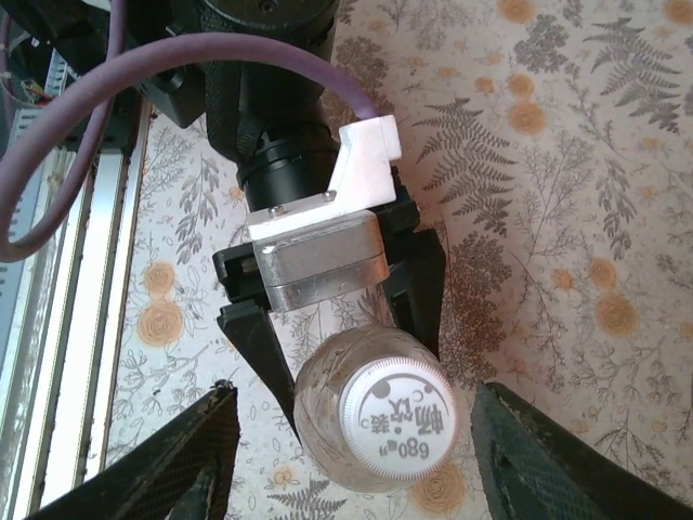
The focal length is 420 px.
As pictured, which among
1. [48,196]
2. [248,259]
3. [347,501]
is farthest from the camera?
[48,196]

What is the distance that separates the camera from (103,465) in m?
0.33

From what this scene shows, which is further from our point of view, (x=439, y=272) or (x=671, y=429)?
(x=671, y=429)

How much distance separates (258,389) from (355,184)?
0.843 feet

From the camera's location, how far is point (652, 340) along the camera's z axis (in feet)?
1.23

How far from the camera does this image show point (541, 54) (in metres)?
0.46

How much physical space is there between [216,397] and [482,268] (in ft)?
1.11

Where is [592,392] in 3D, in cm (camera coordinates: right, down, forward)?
(21.0, 11.0, 35.8)

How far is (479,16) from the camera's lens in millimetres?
474

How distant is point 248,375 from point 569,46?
1.594ft

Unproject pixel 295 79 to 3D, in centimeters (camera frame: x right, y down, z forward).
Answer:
(-2.2, -7.8, 17.7)

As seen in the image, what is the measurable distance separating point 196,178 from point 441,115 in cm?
25.3

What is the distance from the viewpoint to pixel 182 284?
0.37 meters

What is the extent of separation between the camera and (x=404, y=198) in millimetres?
147

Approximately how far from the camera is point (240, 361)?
0.35 m

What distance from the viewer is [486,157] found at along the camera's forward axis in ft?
1.38

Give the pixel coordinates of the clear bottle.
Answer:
(325, 394)
